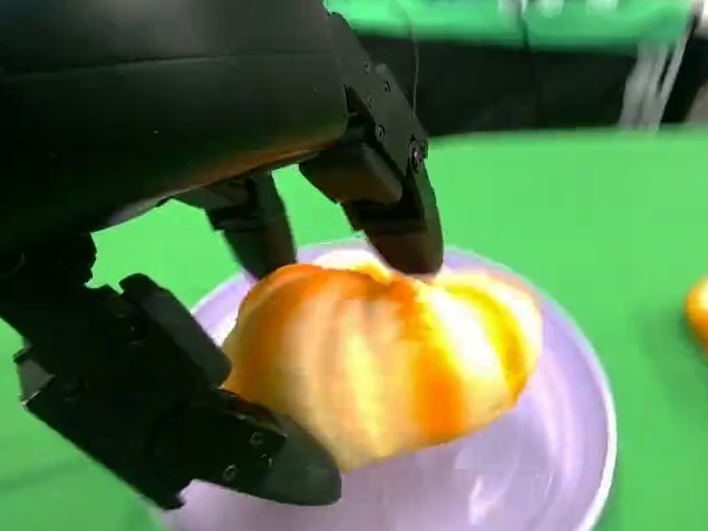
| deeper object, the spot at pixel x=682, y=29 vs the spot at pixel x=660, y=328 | the spot at pixel x=682, y=29 |
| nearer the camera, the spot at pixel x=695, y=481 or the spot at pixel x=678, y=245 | the spot at pixel x=695, y=481 |
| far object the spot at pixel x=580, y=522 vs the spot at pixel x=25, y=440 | the spot at pixel x=25, y=440 |
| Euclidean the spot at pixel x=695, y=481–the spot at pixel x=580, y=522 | 6.7 centimeters |
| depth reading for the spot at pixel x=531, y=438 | 19.4 centimeters |
